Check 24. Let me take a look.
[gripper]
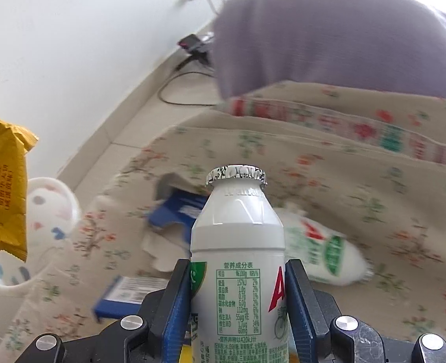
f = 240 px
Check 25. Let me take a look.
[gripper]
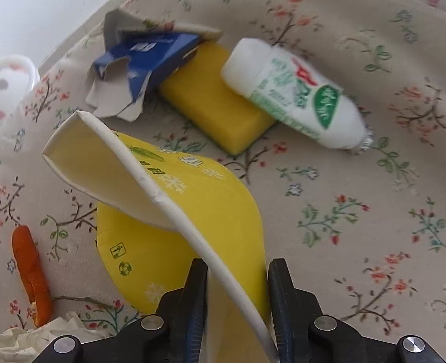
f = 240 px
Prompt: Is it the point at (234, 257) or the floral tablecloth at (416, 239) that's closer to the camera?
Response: the point at (234, 257)

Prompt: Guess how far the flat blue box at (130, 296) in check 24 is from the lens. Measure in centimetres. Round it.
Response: 20 centimetres

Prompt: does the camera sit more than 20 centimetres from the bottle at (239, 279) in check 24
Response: no

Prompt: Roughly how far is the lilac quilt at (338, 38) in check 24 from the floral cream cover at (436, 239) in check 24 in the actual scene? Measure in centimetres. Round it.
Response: 19 centimetres

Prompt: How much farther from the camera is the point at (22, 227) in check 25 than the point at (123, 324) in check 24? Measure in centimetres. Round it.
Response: 9 centimetres

